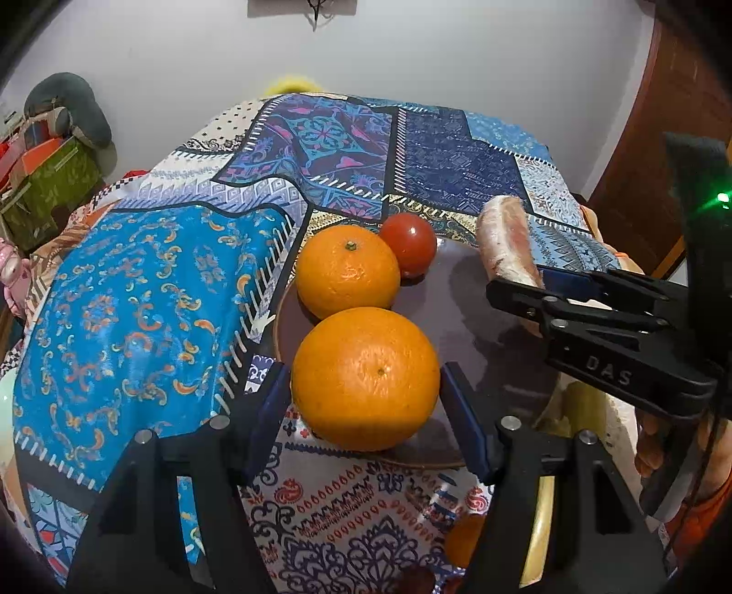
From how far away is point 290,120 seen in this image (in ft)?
1.05

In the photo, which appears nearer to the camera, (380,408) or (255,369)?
(380,408)

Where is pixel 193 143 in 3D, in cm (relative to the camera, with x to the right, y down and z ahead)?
(-22.5, -19.6, 27.4)

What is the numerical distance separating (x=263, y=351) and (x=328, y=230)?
3.45 inches

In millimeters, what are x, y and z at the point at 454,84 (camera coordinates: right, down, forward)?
(405, -965, 979)

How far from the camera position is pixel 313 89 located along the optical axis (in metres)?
0.91

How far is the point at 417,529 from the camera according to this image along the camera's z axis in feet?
0.36

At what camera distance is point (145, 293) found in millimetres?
145

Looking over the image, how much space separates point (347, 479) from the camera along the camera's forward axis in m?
0.13

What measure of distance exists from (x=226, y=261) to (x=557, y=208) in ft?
1.50

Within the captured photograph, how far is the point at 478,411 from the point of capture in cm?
7.6

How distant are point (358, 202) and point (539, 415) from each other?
0.26m

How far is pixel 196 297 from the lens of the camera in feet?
0.55

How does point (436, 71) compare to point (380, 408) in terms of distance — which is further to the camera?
point (436, 71)

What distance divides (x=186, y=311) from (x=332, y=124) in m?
0.32

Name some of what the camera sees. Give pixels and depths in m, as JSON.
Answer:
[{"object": "brown plate", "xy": [462, 292], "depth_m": 0.215}, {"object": "patchwork-clothed desk", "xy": [137, 292], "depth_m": 0.142}]

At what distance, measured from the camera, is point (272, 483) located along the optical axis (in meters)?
0.12

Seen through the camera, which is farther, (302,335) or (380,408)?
(302,335)
